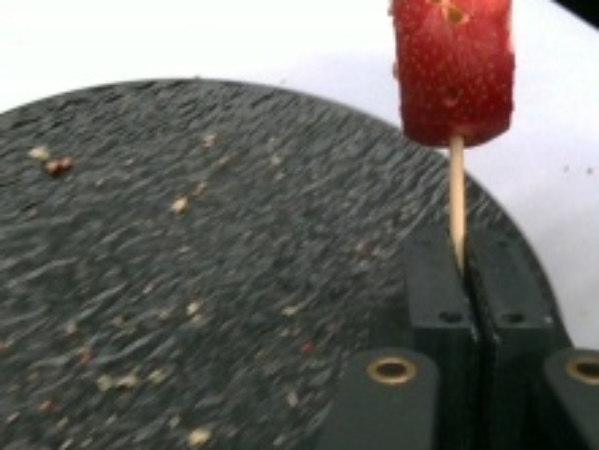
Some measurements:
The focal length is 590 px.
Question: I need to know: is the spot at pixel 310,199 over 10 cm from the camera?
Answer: yes

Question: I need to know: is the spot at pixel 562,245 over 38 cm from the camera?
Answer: no

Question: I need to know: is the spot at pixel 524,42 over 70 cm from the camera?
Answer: no

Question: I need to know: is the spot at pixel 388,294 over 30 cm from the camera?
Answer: no

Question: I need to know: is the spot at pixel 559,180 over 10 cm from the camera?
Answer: yes

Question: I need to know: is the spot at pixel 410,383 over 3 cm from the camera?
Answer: yes

